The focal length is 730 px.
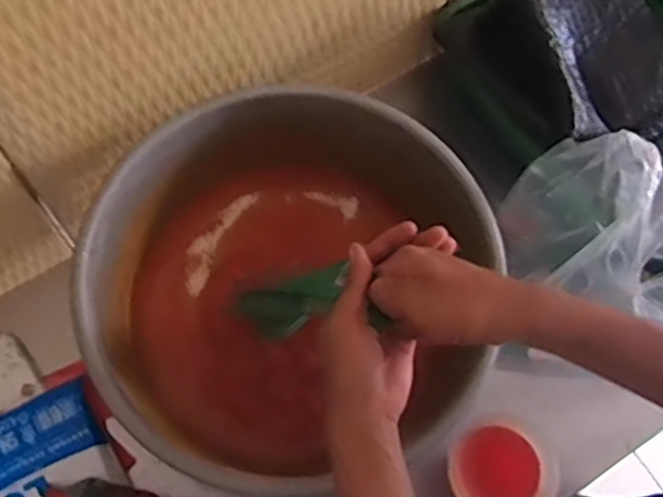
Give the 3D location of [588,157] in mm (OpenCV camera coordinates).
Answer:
(230, -81, 666)

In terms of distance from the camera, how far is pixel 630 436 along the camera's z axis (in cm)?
76.9

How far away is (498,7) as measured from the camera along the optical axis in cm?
77.6

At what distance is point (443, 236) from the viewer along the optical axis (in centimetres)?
54.3

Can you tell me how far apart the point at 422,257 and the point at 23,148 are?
1.316 ft

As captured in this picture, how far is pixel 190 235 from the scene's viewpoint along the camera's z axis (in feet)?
2.447

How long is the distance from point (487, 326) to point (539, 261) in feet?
0.867

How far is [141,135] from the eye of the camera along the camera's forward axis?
74.3 centimetres

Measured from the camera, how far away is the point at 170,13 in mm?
625

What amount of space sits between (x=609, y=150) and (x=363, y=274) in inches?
10.52

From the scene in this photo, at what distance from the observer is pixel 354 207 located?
0.769m

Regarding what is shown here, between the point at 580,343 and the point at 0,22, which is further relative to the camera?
the point at 0,22

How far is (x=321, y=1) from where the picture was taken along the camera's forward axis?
716mm

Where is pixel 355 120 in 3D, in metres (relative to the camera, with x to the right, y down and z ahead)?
(0.023, -0.125, 0.710)

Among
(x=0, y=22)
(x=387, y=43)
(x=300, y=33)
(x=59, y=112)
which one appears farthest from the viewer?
(x=387, y=43)

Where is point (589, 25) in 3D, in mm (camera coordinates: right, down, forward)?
(291, -252, 842)

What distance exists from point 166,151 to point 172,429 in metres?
0.264

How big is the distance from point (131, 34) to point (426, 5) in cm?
36.0

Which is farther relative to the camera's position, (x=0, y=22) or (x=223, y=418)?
(x=223, y=418)

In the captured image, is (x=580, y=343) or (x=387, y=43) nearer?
(x=580, y=343)

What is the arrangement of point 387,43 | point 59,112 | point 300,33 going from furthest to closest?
1. point 387,43
2. point 300,33
3. point 59,112

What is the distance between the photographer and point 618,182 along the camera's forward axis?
709mm

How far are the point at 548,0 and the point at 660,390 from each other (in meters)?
0.509
